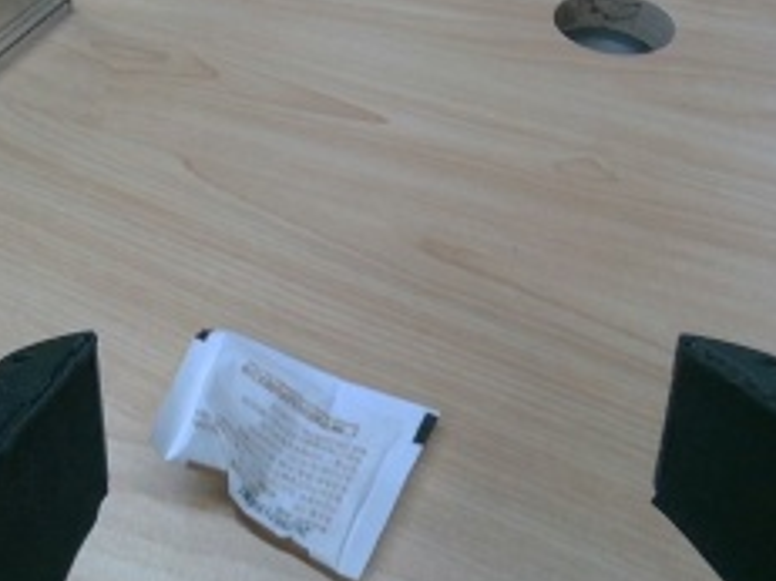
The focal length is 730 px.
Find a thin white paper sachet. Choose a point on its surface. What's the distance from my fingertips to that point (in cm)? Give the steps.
Where the fingertips would meet: at (375, 367), depth ≈ 11.2 cm
Thin white paper sachet: at (310, 438), depth ≈ 19.0 cm
Ahead = object depth - fingertip depth = 19.0 - 11.2 = 7.8 cm
Right of the fingertips ≈ -1.1 cm
Down from the fingertips ≈ 2.3 cm
Straight-line distance = √(ahead² + right² + down²) = √(7.8² + (-1.1)² + 2.3²) = 8.2 cm
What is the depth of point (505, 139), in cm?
26.5
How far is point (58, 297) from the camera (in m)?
0.22
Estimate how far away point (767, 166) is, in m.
0.25
